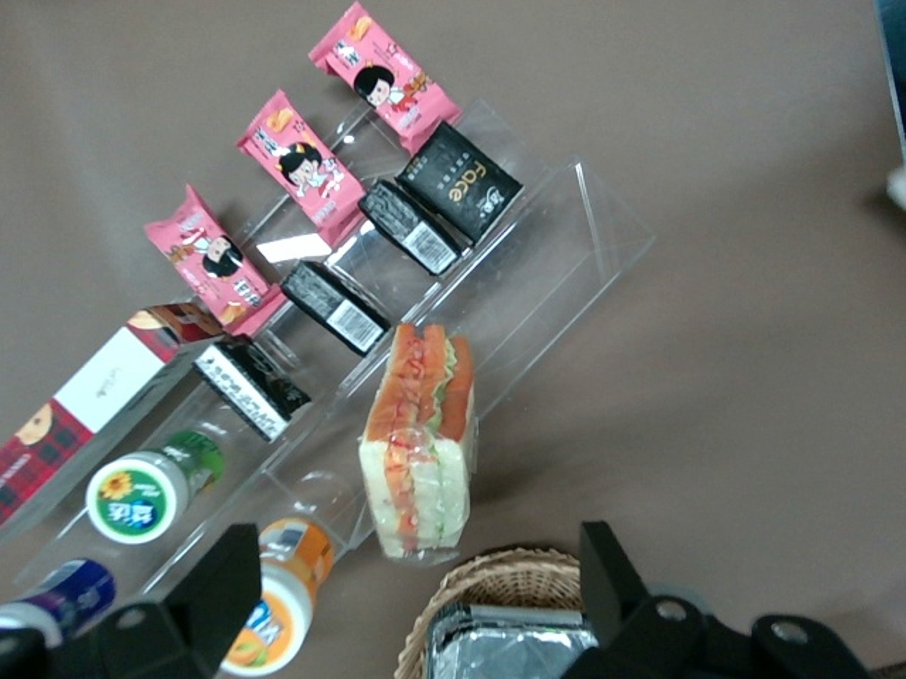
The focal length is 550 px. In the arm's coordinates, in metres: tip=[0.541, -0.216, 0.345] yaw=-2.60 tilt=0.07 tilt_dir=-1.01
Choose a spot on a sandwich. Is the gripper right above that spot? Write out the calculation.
Sandwich: pixel (418, 446)
Going straight down, the gripper lands at: (439, 444)
Error right in the picture ≈ -0.010 m
Error up in the picture ≈ -0.001 m
Picture right, in the arm's axes = (cos(yaw), sin(yaw)) = (cos(-2.60), sin(-2.60)) = (-0.857, -0.516)
Picture up, in the arm's axes = (-sin(yaw), cos(yaw)) = (0.516, -0.857)
Move = error right × picture right + error up × picture up = -0.010 × (-0.857, -0.516) + (-0.001) × (0.516, -0.857) = (0.008, 0.006) m
New position = tip + move = (0.541, -0.216) + (0.008, 0.006) = (0.549, -0.210) m
Length of the move = √(0.008² + 0.006²) = 0.010 m
Lined up (within 0.02 m)? 0.010 < 0.02, so yes
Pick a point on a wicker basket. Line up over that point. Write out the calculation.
Wicker basket: pixel (496, 580)
Going straight down, the gripper lands at: (439, 444)
Error right in the picture ≈ 0.035 m
Error up in the picture ≈ -0.172 m
Picture right, in the arm's axes = (cos(yaw), sin(yaw)) = (cos(-2.60), sin(-2.60)) = (-0.857, -0.516)
Picture up, in the arm's axes = (-sin(yaw), cos(yaw)) = (0.516, -0.857)
Move = error right × picture right + error up × picture up = 0.035 × (-0.857, -0.516) + (-0.172) × (0.516, -0.857) = (-0.119, 0.129) m
New position = tip + move = (0.541, -0.216) + (-0.119, 0.129) = (0.422, -0.087) m
Length of the move = √((-0.119)² + 0.129²) = 0.176 m
Lined up before moving (within 0.02 m)? 0.176 ≥ 0.02, so no
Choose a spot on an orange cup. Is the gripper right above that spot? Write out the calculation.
Orange cup: pixel (276, 601)
Going straight down, the gripper lands at: (439, 444)
Error right in the picture ≈ -0.087 m
Error up in the picture ≈ -0.086 m
Picture right, in the arm's axes = (cos(yaw), sin(yaw)) = (cos(-2.60), sin(-2.60)) = (-0.857, -0.516)
Picture up, in the arm's axes = (-sin(yaw), cos(yaw)) = (0.516, -0.857)
Move = error right × picture right + error up × picture up = -0.087 × (-0.857, -0.516) + (-0.086) × (0.516, -0.857) = (0.030, 0.119) m
New position = tip + move = (0.541, -0.216) + (0.030, 0.119) = (0.571, -0.097) m
Length of the move = √(0.030² + 0.119²) = 0.123 m
Lined up (within 0.02 m)? 0.123 ≥ 0.02, so no
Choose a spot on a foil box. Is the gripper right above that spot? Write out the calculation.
Foil box: pixel (496, 652)
Going straight down, the gripper lands at: (439, 444)
Error right in the picture ≈ 0.032 m
Error up in the picture ≈ -0.212 m
Picture right, in the arm's axes = (cos(yaw), sin(yaw)) = (cos(-2.60), sin(-2.60)) = (-0.857, -0.516)
Picture up, in the arm's axes = (-sin(yaw), cos(yaw)) = (0.516, -0.857)
Move = error right × picture right + error up × picture up = 0.032 × (-0.857, -0.516) + (-0.212) × (0.516, -0.857) = (-0.137, 0.165) m
New position = tip + move = (0.541, -0.216) + (-0.137, 0.165) = (0.404, -0.051) m
Length of the move = √((-0.137)² + 0.165²) = 0.214 m
Lined up (within 0.02 m)? 0.214 ≥ 0.02, so no
